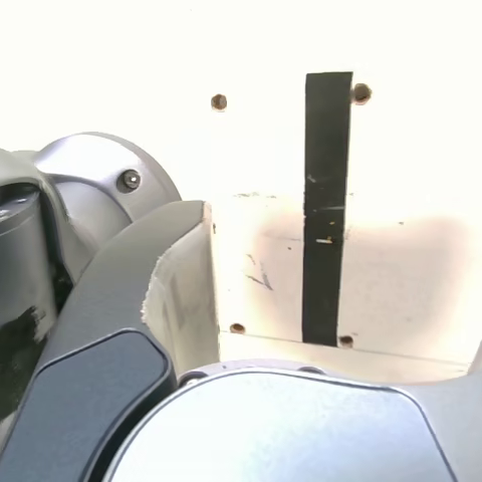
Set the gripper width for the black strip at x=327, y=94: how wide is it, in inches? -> Something like 0.7 in.
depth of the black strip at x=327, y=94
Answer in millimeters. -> Close to 174 mm.
